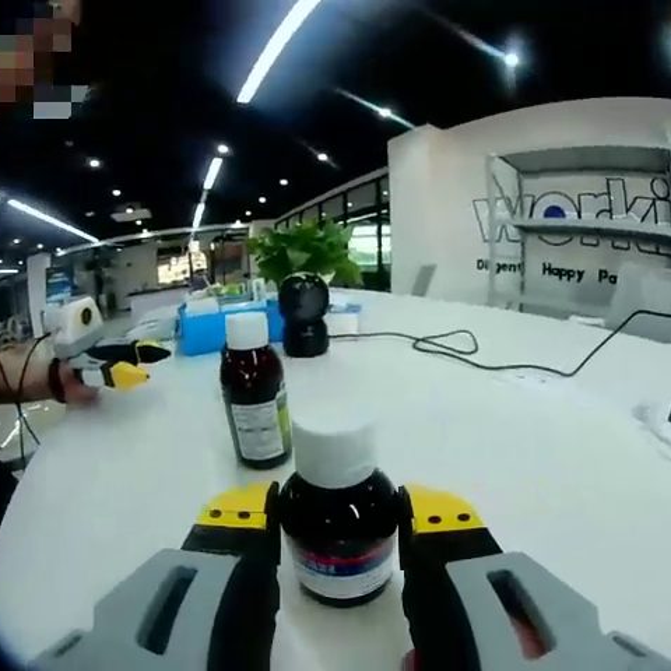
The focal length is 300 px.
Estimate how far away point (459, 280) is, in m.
2.891
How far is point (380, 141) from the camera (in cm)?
328.6
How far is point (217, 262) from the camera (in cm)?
585.7
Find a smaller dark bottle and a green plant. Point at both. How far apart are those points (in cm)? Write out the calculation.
Smaller dark bottle: at (250, 373), depth ≈ 18.8 cm
Green plant: at (311, 248), depth ≈ 82.0 cm
Gap in the image plane ≈ 30.0 cm
Depth gap = 82.0 - 18.8 = 63.2 cm
Total distance = √(gap in the image plane² + depth gap²) = √(30.0² + 63.2²) = 70.0 cm
